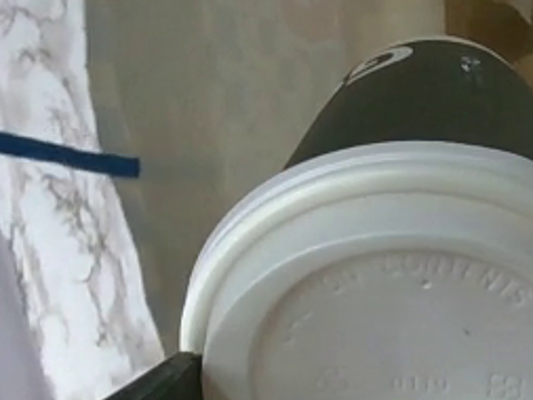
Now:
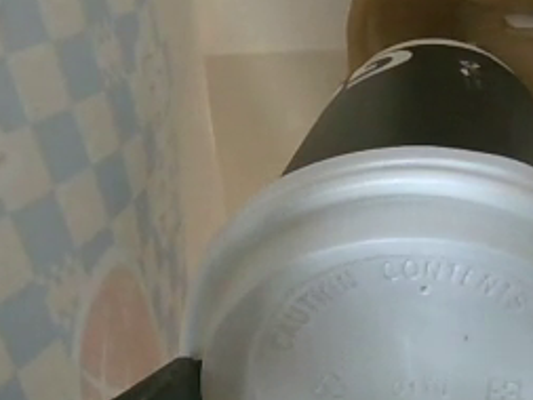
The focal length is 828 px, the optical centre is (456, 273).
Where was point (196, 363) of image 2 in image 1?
on the gripper
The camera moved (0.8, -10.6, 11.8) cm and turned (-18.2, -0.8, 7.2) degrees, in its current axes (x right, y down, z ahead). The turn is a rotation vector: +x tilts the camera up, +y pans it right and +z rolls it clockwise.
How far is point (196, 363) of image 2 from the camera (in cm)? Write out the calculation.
Same point in image 1: it moves with the camera, so can't triangulate
Estimated depth ≈ 13.9 cm
